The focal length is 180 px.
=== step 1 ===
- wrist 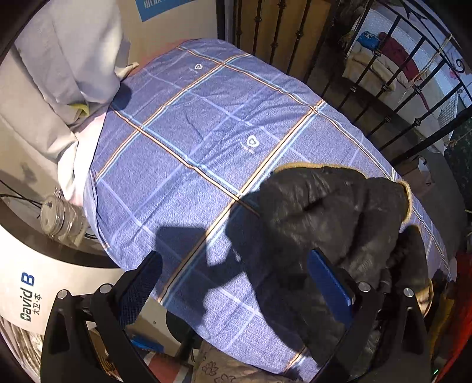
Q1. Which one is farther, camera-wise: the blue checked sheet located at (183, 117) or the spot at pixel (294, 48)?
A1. The spot at pixel (294, 48).

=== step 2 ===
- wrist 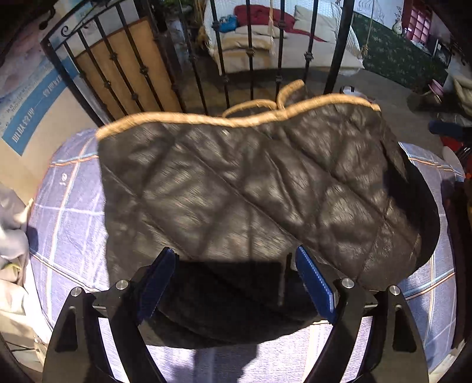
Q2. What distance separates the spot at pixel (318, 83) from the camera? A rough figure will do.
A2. ~1.12 m.

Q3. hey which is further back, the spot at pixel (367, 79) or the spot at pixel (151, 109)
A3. The spot at pixel (367, 79).

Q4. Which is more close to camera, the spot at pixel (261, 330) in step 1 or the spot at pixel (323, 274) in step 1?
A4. The spot at pixel (323, 274) in step 1.

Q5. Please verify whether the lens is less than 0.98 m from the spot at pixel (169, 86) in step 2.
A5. Yes.

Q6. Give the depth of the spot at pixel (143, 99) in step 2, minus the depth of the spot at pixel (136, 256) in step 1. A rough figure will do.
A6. 0.42 m.

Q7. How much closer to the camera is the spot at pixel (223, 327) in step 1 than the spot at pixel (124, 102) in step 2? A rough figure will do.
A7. 0.43 m.

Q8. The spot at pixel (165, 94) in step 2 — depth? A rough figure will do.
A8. ~0.71 m.

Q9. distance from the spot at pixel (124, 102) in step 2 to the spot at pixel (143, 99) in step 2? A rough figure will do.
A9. ~0.12 m.

